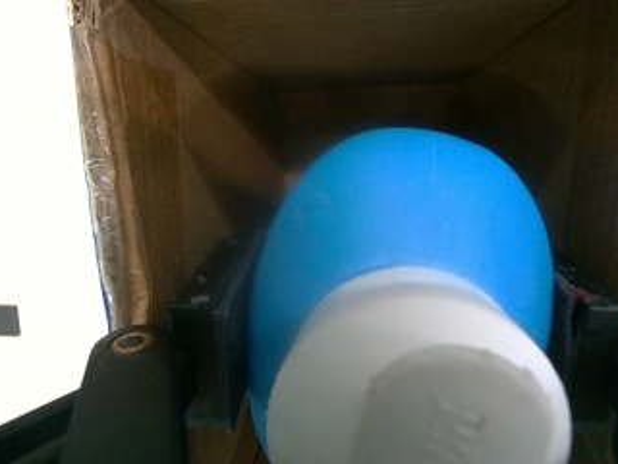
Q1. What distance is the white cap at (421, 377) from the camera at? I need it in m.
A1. 0.049

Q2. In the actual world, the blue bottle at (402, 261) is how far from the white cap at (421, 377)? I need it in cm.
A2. 2.3

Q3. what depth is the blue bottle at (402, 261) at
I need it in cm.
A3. 6.8

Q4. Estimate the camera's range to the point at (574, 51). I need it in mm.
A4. 93

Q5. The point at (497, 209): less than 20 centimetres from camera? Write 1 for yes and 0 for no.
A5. 1

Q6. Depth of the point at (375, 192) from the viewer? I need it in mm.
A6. 72

